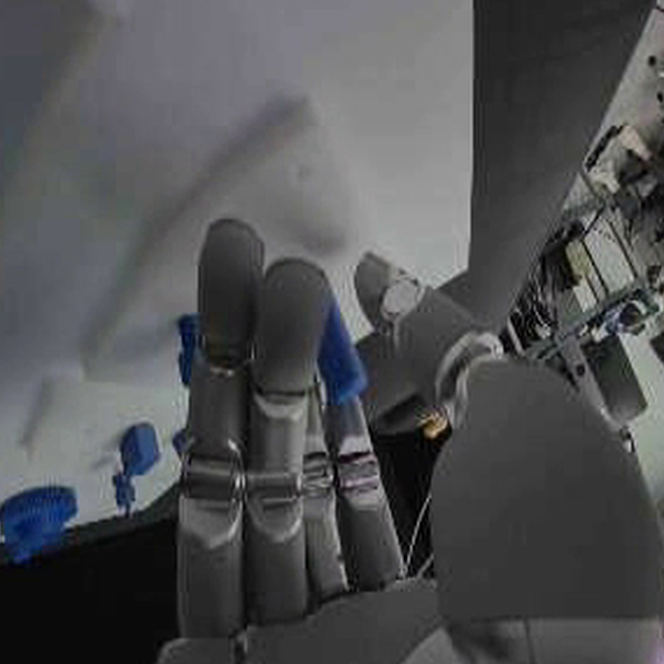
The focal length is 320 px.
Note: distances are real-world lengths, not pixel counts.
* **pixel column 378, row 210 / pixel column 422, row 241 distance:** 2 inches
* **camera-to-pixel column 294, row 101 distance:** 3 inches
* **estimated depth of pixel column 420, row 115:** 4 inches
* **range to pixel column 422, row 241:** 6 inches
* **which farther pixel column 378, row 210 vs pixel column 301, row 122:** Pixel column 378, row 210
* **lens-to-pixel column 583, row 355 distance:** 37 inches
